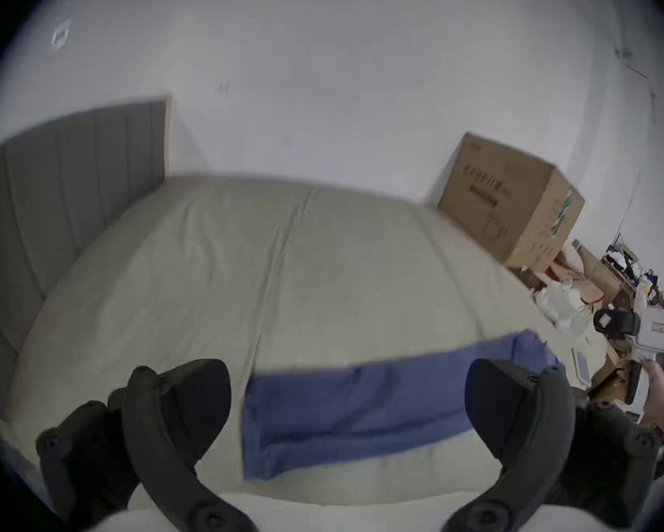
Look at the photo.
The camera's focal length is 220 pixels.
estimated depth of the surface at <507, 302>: 59.9 centimeters
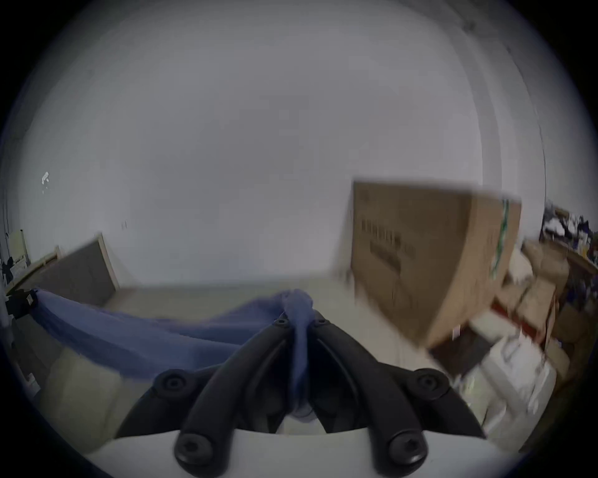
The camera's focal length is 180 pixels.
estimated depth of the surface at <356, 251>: 85.8 centimeters
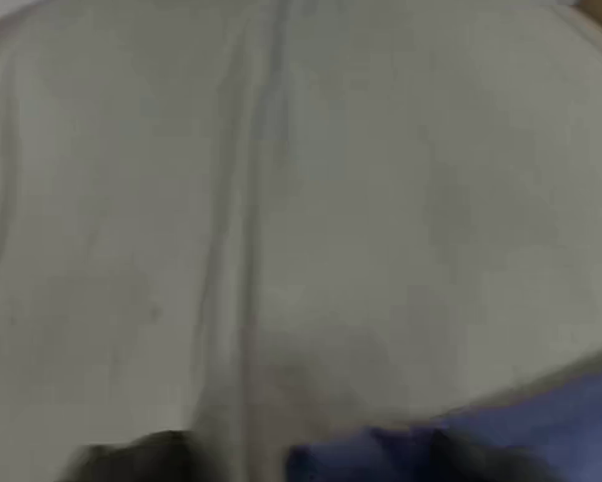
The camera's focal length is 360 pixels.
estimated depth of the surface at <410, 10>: 37.0 centimeters
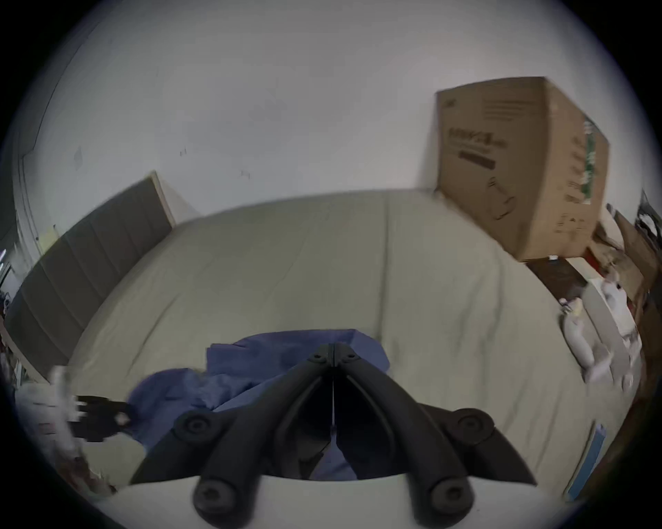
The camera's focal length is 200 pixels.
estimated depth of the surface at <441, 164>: 74.7 centimeters
